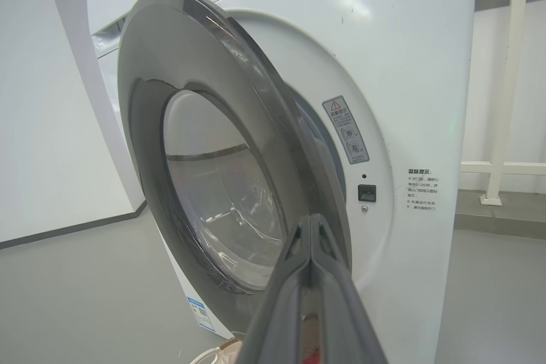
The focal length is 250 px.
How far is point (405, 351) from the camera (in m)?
0.38
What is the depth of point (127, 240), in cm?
149.3
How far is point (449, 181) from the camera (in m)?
0.26
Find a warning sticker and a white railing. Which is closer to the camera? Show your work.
Warning sticker: pixel (335, 106), depth ~ 30.5 cm
White railing: pixel (497, 167), depth ~ 105.4 cm
Compare the depths: 30.5 < 105.4
Answer: warning sticker
